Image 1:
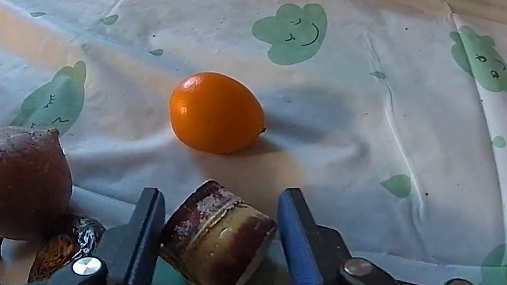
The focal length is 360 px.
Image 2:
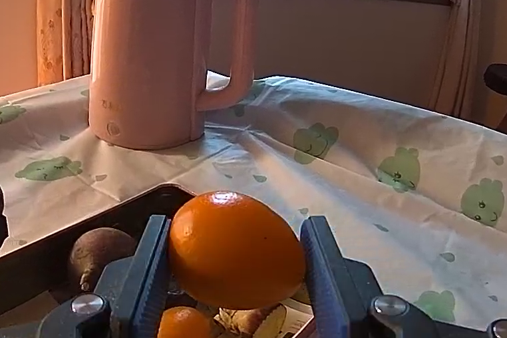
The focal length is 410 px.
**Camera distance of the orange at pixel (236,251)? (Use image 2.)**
Approx. 100 mm.

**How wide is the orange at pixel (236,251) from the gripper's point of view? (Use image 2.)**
Approx. 36 mm.

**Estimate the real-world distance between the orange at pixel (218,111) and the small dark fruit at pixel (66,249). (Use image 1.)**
Approx. 77 mm.

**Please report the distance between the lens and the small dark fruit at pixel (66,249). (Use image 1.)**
Approx. 105 mm.

